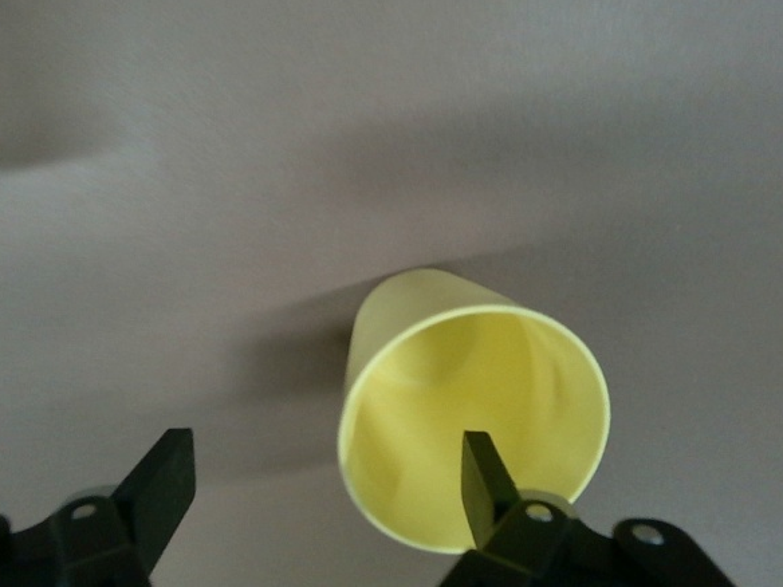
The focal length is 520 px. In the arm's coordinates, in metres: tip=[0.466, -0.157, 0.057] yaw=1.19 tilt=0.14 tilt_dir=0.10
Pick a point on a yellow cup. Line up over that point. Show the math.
Yellow cup: at (449, 358)
Spot straight below the gripper: (326, 388)
Gap right in the picture ~ 0.052 m
Gap up in the picture ~ 0.012 m
Picture right, in the arm's axes = (cos(yaw), sin(yaw)) = (cos(1.19), sin(1.19)) = (0.372, 0.928)
Picture up, in the arm's axes = (-sin(yaw), cos(yaw)) = (-0.928, 0.372)
Move = gap right * picture right + gap up * picture up = 0.052 * (0.372, 0.928) + 0.012 * (-0.928, 0.372) = (0.008, 0.053) m
New position = tip + move = (0.466, -0.157) + (0.008, 0.053) = (0.474, -0.104) m
Length of the move = sqrt(0.008**2 + 0.053**2) = 0.054 m
Lined up already (within 0.02 m)? 0.054 >= 0.02, so no
